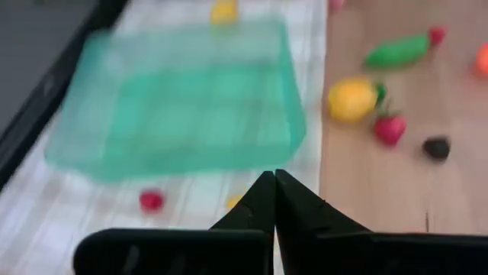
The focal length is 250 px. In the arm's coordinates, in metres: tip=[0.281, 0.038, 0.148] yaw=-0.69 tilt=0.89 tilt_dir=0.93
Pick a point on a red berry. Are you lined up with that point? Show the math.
Red berry: pixel (151, 198)
Where the gripper would land if lowered vertically: (267, 239)
Error right in the picture ≈ -0.120 m
Error up in the picture ≈ 0.042 m
Picture right, in the arm's axes = (cos(yaw), sin(yaw)) = (cos(-0.69), sin(-0.69)) = (0.771, -0.637)
Picture up, in the arm's axes = (-sin(yaw), cos(yaw)) = (0.637, 0.771)
Move = error right × picture right + error up × picture up = -0.120 × (0.771, -0.637) + 0.042 × (0.637, 0.771) = (-0.066, 0.109) m
Target = tip + move = (0.281, 0.038) + (-0.066, 0.109) = (0.215, 0.147) m
Length of the move = √((-0.066)² + 0.109²) = 0.127 m
Lined up (within 0.02 m)? 0.127 ≥ 0.02, so no
